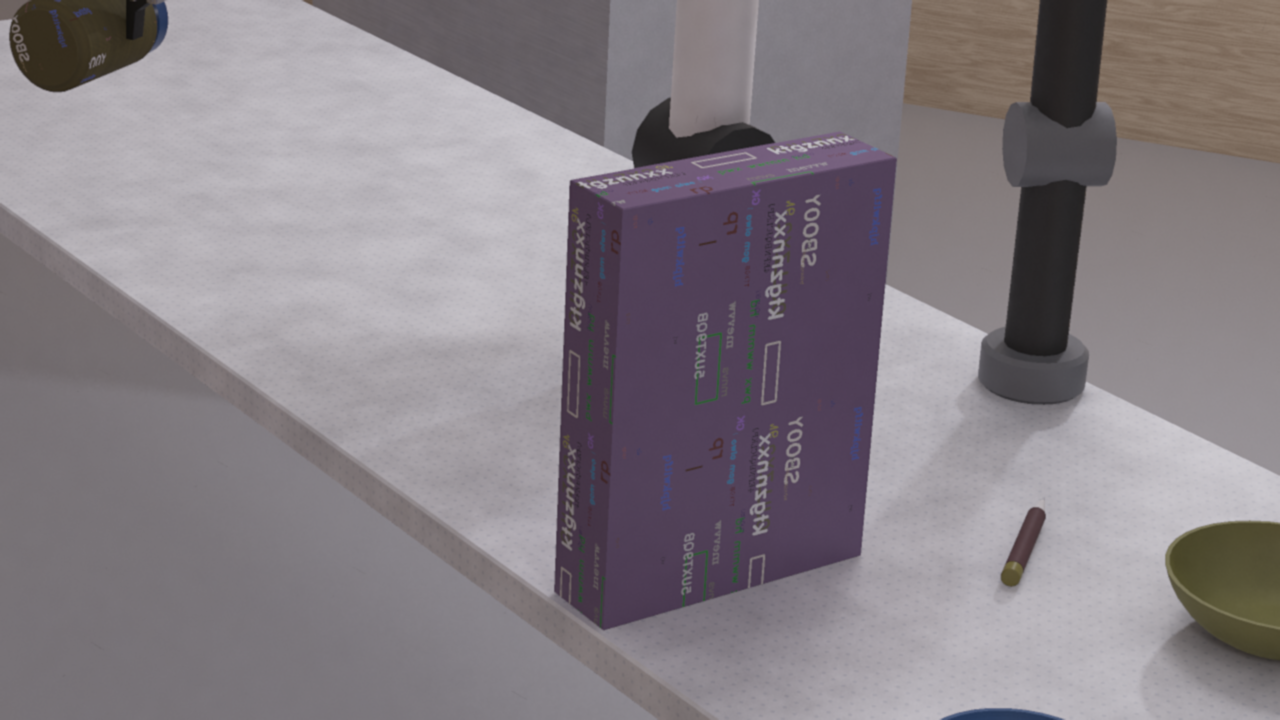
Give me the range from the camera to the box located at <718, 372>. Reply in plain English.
Measured from the camera, the box located at <718, 372> is 5.3 ft away.

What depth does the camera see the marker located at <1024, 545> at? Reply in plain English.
Seen from the camera, the marker located at <1024, 545> lies at a depth of 5.7 ft.

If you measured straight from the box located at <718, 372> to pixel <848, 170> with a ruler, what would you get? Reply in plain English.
The real-world distance between the box located at <718, 372> and pixel <848, 170> is approximately 0.5 ft.

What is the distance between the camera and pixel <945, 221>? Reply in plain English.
Pixel <945, 221> has a depth from the camera of 13.8 ft.

